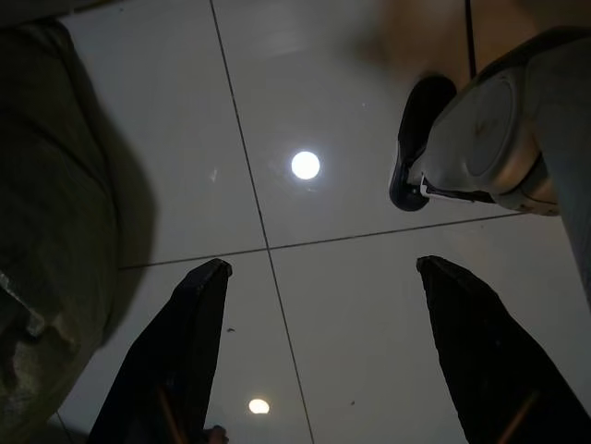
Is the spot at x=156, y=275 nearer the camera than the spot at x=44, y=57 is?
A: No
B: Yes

A

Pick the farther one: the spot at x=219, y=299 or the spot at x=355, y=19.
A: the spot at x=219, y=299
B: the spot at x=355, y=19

B

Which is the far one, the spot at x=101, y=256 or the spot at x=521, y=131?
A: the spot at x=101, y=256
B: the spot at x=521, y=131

A

